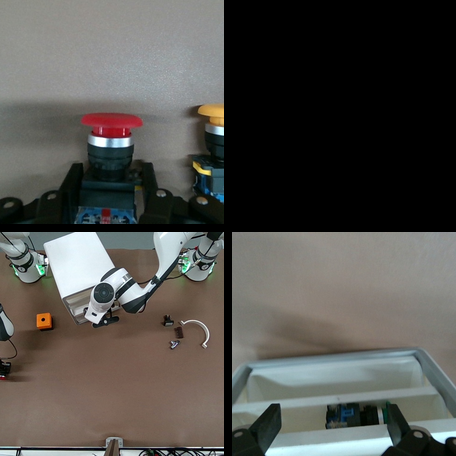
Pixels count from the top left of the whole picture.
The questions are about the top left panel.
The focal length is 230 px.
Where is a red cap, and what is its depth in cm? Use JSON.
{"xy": [112, 120], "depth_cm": 13.5}
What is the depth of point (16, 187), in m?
0.16
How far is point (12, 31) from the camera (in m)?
0.16
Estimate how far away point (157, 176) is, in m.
0.16
